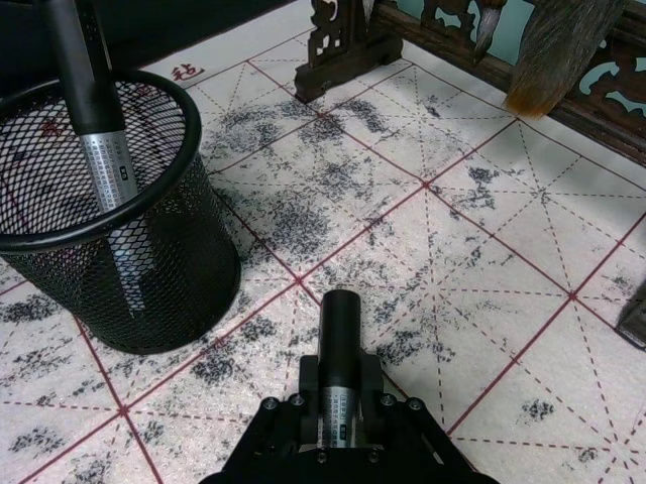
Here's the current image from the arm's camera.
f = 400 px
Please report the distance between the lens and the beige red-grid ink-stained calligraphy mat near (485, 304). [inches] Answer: 8.0 inches.
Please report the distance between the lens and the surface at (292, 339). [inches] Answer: 7.7 inches.
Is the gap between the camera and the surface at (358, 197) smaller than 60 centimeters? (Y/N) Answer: Y.
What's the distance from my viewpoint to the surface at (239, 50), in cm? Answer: 35.1 centimeters.
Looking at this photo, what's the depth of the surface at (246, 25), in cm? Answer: 37.5 centimeters.
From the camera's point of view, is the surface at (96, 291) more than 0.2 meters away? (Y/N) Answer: N.
